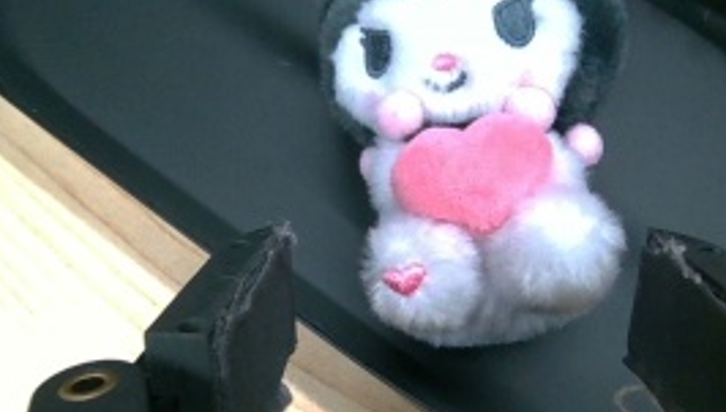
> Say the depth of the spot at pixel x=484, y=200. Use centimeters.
11.1 centimeters.
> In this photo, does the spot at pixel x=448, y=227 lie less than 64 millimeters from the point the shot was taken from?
No.
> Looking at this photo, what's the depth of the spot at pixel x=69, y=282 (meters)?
0.167 meters.
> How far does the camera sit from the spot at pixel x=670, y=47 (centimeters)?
17.6 centimeters.
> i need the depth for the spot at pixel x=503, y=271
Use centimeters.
11.0 centimeters.
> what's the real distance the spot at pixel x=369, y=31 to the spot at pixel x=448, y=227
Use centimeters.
5.1 centimeters.
